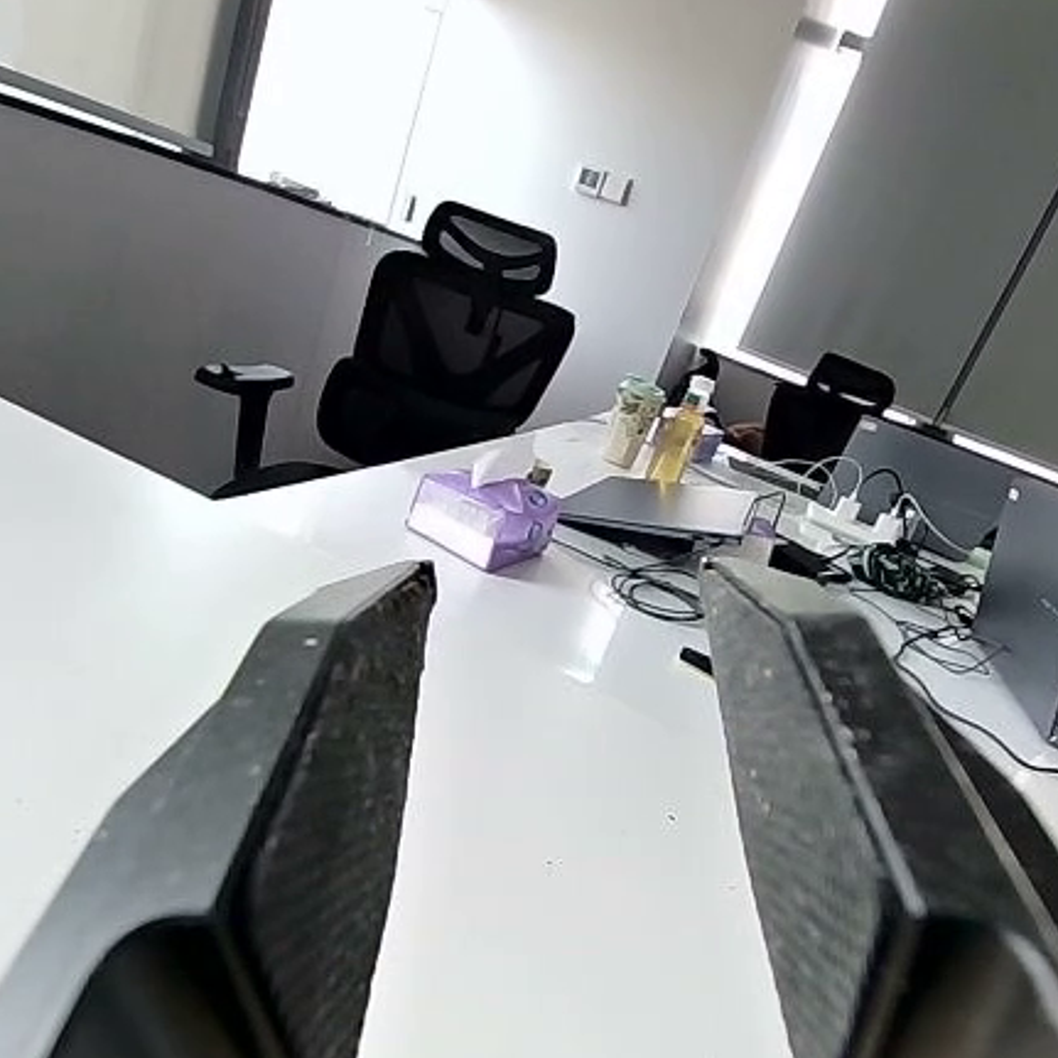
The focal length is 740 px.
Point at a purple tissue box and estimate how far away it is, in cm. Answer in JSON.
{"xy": [499, 526], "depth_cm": 65.5}
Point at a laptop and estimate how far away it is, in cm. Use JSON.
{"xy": [1054, 691], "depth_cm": 76.7}
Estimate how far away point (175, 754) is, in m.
0.06
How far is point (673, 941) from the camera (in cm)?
34.6
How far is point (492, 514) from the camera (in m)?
0.65
